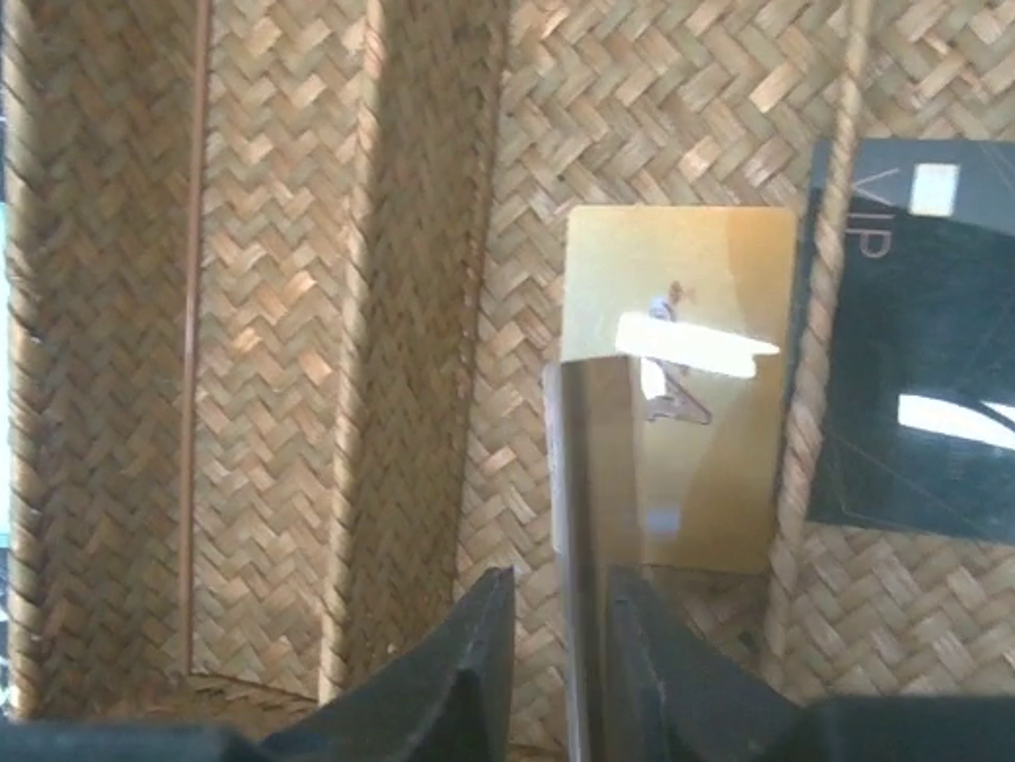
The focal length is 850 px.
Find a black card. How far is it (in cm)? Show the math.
Pixel: (941, 371)
Edges: (918, 533), (965, 140)
Span in pixels = sqrt((965 - 918)^2 + (533 - 140)^2) = 396 px
Physical span: about 8.6 cm
Depth = focal length * physical span / span in pixels = 850 * 8.6 / 396 = 18.5 cm
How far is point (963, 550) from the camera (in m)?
0.189
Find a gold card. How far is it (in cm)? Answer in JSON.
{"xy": [688, 293], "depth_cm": 20.0}
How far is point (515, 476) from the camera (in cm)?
21.7
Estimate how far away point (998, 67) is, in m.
0.179
